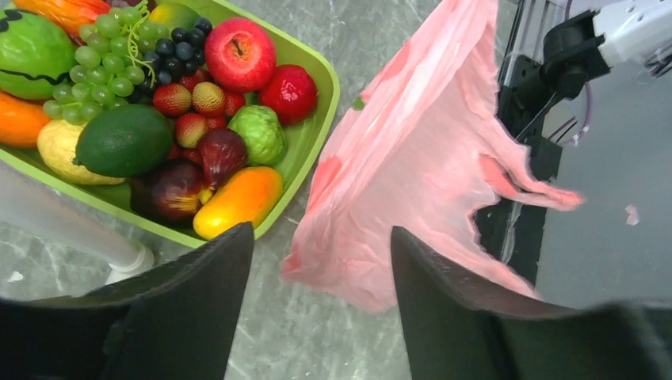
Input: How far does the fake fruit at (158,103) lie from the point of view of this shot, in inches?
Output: 14.4
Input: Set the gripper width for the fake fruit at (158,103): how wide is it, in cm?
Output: 3.9
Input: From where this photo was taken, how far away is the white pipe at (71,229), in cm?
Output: 21.6
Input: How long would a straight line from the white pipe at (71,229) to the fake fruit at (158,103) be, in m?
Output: 0.192
